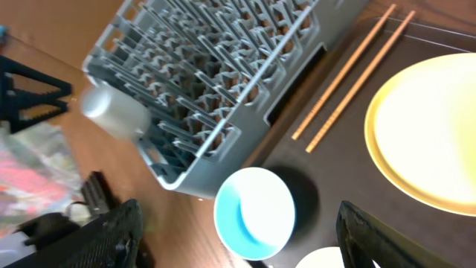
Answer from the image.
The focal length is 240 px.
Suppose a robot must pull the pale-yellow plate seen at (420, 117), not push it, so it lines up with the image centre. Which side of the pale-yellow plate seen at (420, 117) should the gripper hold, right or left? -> Left
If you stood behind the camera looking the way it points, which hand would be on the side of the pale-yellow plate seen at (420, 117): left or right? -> Right
